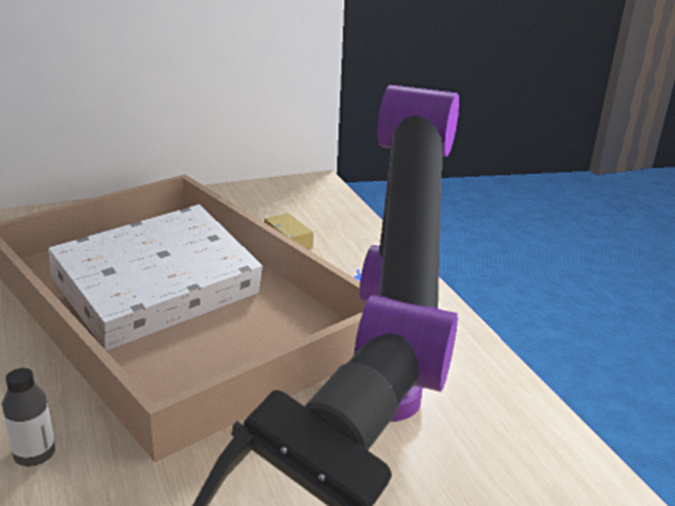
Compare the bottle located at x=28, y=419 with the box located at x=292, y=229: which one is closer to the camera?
The bottle.
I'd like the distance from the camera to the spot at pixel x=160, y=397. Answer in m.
1.00 meters.
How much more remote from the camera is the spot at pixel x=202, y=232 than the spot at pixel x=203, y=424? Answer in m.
0.33 meters.
